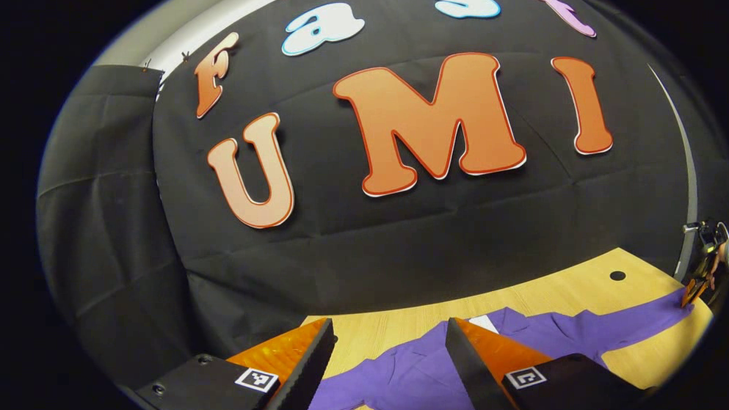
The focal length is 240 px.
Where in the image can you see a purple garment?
(423,397)

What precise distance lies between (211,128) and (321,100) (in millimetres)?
421

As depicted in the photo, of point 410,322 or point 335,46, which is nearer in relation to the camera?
point 335,46

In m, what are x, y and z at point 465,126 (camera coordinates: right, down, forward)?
(0.214, -0.198, 0.450)

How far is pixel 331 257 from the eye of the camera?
63.4 cm

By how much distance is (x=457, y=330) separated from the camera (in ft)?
0.378

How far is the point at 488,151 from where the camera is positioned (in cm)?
45.6

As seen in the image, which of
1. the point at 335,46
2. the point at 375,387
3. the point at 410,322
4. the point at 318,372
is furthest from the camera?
the point at 410,322

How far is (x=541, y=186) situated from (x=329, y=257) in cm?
60.1

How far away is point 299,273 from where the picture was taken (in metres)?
0.679

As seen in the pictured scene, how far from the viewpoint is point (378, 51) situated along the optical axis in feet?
1.458

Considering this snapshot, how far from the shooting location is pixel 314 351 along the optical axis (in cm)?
10.0

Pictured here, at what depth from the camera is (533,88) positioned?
0.384 metres

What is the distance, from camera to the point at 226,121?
1.966 ft

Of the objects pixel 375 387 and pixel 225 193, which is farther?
pixel 225 193

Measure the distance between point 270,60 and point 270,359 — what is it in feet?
2.463

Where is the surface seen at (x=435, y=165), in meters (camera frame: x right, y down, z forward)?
(0.155, -0.101, 0.493)

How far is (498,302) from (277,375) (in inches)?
25.53
